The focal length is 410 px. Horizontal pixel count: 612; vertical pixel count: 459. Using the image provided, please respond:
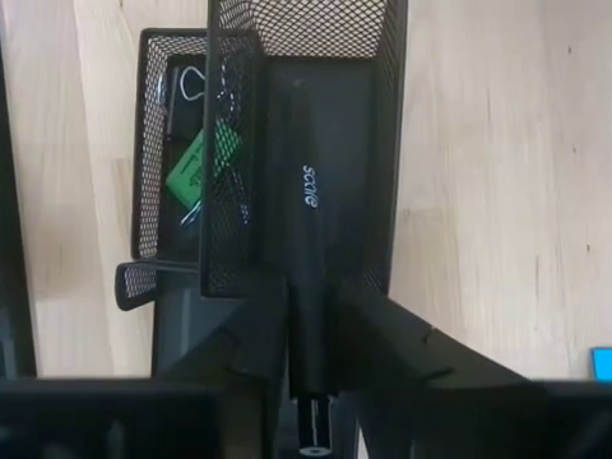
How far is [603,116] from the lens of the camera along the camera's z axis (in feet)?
0.68

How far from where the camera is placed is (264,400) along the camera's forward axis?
0.208ft

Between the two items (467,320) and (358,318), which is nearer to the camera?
(358,318)

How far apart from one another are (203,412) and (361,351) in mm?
56

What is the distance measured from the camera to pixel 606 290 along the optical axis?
8.18 inches

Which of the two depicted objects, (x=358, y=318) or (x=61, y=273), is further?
(x=61, y=273)

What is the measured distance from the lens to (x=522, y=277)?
211 millimetres

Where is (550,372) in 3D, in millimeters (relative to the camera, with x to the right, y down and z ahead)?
(120, 71, 210)

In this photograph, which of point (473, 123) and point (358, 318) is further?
point (473, 123)

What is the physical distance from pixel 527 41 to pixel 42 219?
0.902 feet

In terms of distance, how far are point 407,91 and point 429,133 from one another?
0.02 metres

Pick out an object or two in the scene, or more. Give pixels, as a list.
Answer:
- black pen (305,203)
- tall mesh cup (305,77)

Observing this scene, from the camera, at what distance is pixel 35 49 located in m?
0.23

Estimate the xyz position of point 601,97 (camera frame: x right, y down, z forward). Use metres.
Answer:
(0.141, -0.063, 0.206)

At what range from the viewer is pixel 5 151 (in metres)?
0.22

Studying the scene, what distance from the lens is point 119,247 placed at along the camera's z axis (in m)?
0.23

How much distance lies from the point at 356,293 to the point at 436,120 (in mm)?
150

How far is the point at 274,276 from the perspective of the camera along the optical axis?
0.335 feet
